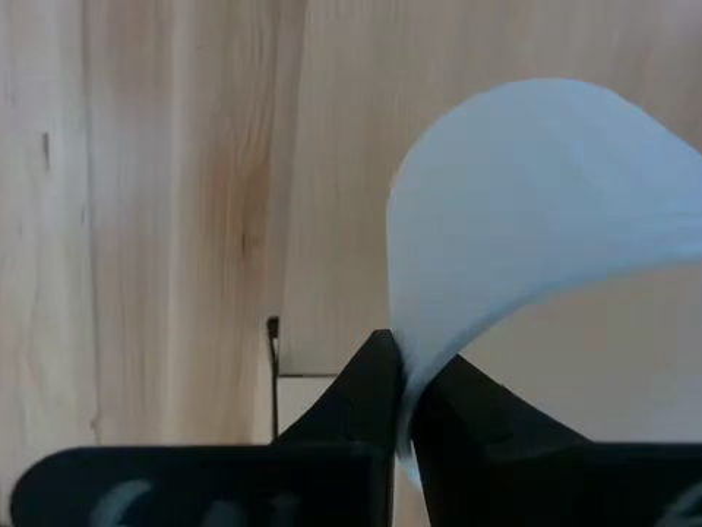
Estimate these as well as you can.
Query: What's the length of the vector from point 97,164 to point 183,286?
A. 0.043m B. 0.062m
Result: B
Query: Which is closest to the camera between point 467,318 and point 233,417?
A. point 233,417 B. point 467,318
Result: B
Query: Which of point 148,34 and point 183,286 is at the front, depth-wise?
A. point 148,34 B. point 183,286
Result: A
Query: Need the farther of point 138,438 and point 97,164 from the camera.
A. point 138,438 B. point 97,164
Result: A
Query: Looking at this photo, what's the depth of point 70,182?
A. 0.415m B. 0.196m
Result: B
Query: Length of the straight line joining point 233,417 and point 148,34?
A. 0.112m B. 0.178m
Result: B
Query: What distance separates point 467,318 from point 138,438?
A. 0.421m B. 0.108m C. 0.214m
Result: C
